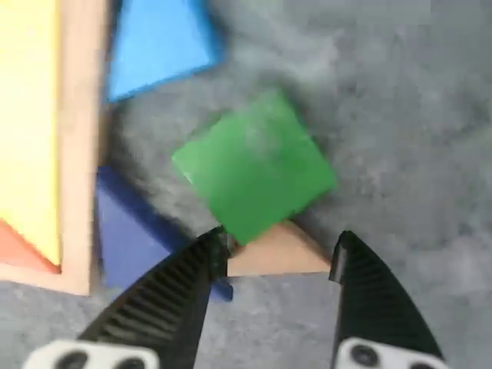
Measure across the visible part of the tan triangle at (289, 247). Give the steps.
Actual size ≈ 2.8 cm
Edge pixels: (236, 250), (319, 246)
Size in pixels = √((319 − 236)² + (250 − 246)²) = 83 px
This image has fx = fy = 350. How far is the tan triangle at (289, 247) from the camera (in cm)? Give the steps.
Depth = focal length × actual size / size in pixels = 350 × 2.8 / 83 = 11.8 cm
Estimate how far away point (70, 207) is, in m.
0.111
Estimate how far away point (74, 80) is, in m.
0.090
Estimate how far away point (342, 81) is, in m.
0.096
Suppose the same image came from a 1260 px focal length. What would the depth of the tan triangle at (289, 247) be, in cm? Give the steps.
Depth = focal length × actual size / size in pixels = 1260 × 2.8 / 83 = 42.5 cm
